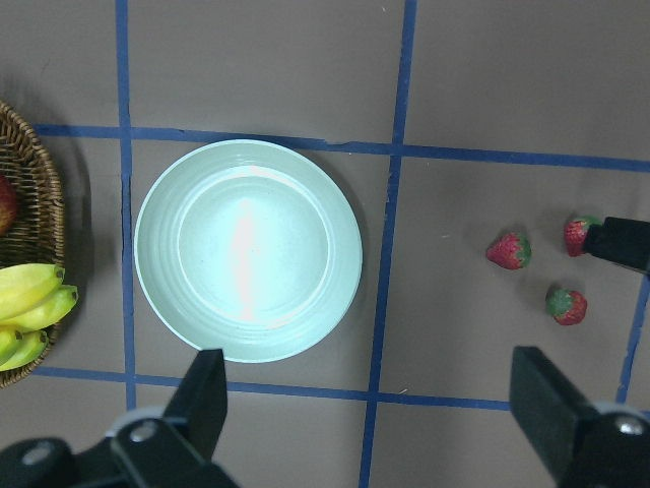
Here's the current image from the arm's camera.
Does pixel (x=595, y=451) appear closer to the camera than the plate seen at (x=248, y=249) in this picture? yes
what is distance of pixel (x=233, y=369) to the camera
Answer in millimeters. 463 mm
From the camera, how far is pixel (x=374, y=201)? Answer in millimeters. 425 mm
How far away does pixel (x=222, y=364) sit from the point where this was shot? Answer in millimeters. 140 mm
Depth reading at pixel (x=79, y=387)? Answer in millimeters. 473 mm
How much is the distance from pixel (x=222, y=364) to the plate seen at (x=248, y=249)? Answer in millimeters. 295 mm
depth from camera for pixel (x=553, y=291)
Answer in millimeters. 438 mm
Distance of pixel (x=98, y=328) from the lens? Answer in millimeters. 458 mm
